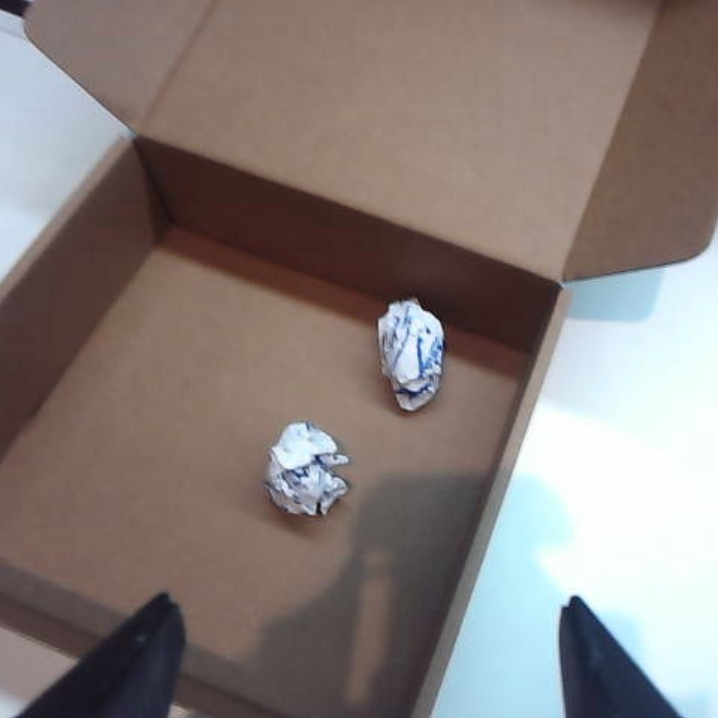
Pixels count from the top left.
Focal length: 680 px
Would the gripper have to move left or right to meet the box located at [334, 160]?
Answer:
left
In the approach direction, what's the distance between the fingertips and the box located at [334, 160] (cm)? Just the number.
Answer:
23
